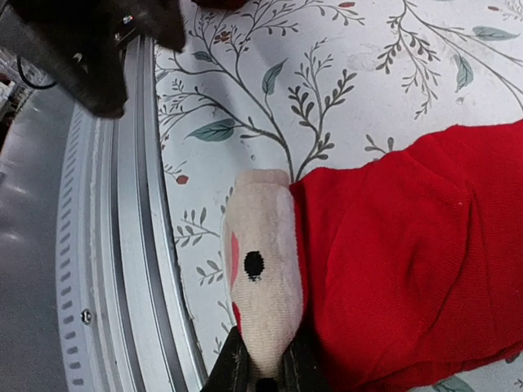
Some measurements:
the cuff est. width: 24 mm
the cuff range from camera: 81 mm
